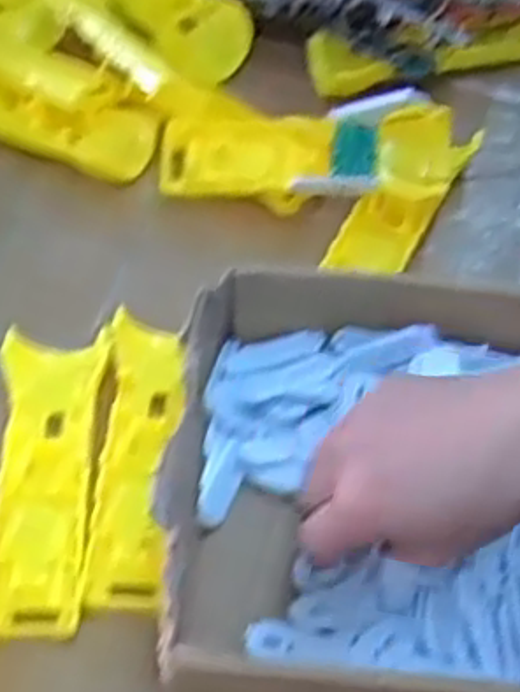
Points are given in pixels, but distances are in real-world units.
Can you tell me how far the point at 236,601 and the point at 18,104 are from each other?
1.118ft

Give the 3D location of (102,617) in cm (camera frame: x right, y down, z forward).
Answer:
(-7.0, 12.0, 44.3)

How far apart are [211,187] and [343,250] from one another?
9.8cm

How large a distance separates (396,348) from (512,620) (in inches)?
5.75

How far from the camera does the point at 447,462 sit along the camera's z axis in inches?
14.78

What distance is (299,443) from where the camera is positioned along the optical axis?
0.491m

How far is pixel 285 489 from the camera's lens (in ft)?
1.591

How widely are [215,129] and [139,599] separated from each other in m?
0.289

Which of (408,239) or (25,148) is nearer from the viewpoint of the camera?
(408,239)

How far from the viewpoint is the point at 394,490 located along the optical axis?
376 millimetres

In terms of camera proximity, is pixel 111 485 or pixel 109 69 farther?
pixel 109 69

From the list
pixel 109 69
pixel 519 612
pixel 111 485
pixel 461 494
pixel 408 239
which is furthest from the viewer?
pixel 109 69

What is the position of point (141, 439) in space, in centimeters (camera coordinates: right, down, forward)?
(-5.8, 4.6, 50.0)

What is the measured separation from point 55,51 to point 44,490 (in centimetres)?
31.3

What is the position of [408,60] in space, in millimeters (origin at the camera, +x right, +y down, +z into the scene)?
(96, -181, 679)

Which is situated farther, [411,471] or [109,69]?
[109,69]

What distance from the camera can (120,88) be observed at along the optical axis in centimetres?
64.2

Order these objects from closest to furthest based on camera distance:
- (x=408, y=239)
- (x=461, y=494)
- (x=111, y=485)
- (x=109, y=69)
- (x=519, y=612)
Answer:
(x=461, y=494)
(x=519, y=612)
(x=111, y=485)
(x=408, y=239)
(x=109, y=69)

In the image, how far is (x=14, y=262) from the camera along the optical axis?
1.983ft

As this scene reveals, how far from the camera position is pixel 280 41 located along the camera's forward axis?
71.7cm

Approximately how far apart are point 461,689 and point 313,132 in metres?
0.333

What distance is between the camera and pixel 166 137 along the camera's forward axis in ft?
2.062

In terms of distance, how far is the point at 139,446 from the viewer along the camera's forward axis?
500mm
